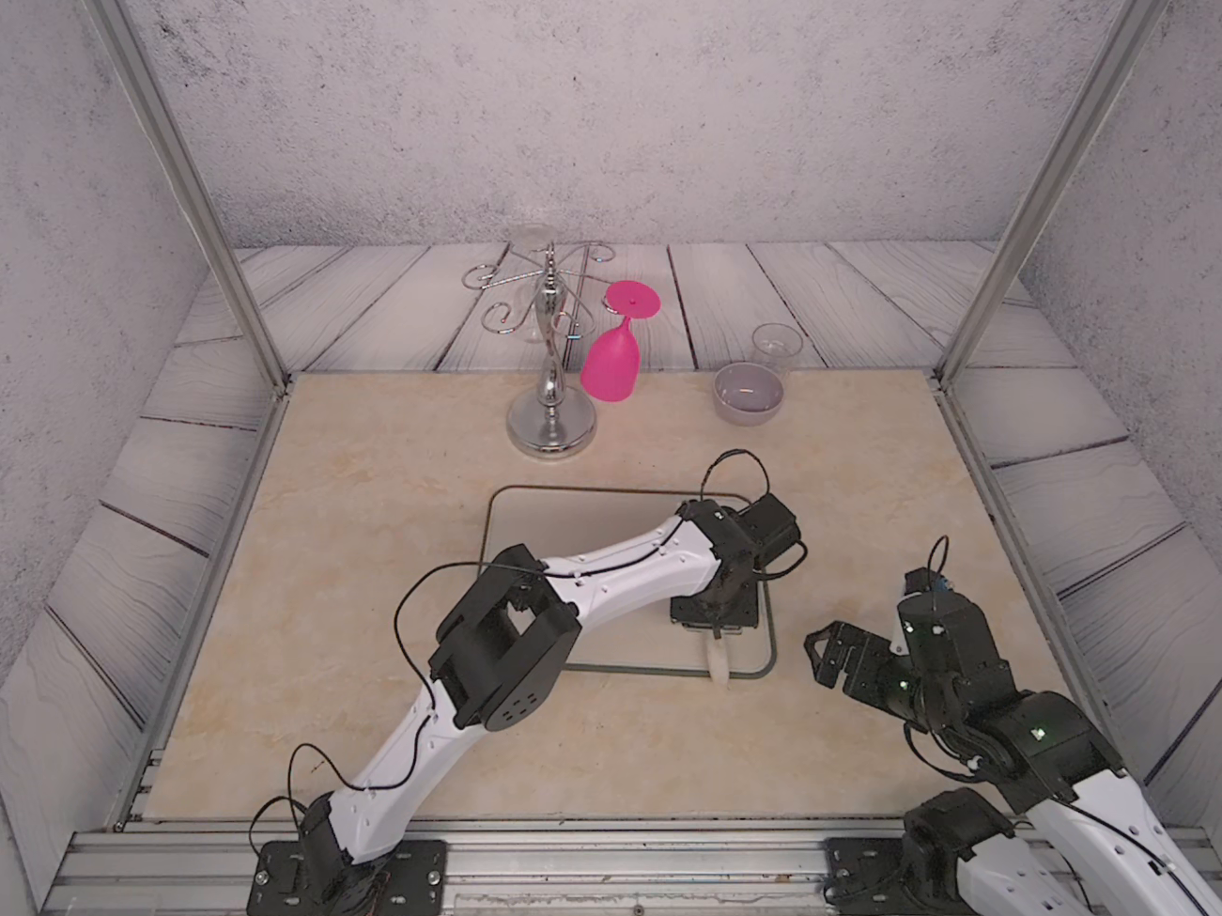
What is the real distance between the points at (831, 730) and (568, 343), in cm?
71.3
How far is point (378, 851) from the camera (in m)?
0.639
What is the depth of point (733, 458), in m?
0.789
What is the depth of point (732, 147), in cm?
96.4
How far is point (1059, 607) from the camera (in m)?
0.997
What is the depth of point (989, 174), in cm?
99.4
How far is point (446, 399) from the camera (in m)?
1.216
